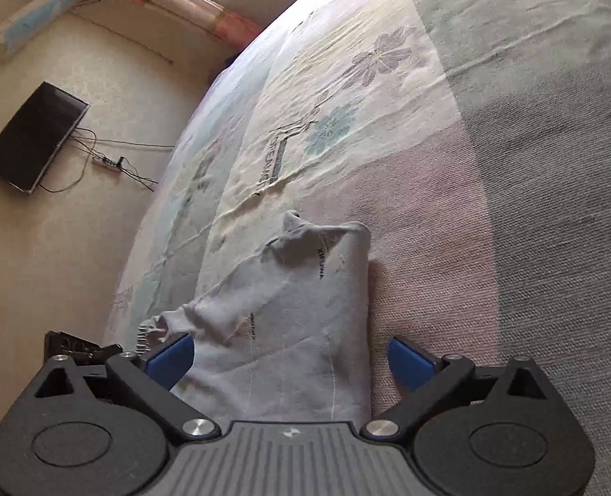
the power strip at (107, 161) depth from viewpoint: 1.612m
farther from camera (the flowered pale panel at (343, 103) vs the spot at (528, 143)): The flowered pale panel at (343, 103)
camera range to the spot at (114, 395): 0.067m
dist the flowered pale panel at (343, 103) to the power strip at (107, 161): 1.870m
